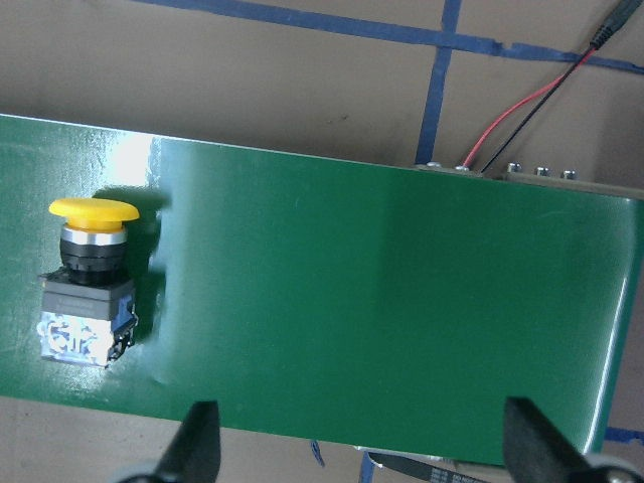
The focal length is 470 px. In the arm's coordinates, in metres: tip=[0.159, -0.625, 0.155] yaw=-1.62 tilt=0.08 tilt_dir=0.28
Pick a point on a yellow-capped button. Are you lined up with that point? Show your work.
Yellow-capped button: at (86, 213)
Going straight down, the gripper lands at: (351, 344)
Offset right in the image ≈ -0.125 m
Offset up in the image ≈ 0.072 m
Image right, in the arm's axes = (cos(yaw), sin(yaw)) = (cos(-1.62), sin(-1.62)) = (-0.049, -0.999)
Image up, in the arm's axes = (-sin(yaw), cos(yaw)) = (0.999, -0.049)
Move = offset right * image right + offset up * image up = -0.125 * (-0.049, -0.999) + 0.072 * (0.999, -0.049) = (0.078, 0.121) m
Target = tip + move = (0.159, -0.625) + (0.078, 0.121) = (0.237, -0.504) m
Length of the move = sqrt(0.078^2 + 0.121^2) = 0.144 m
Lined up (within 0.02 m)? 0.144 >= 0.02, so no
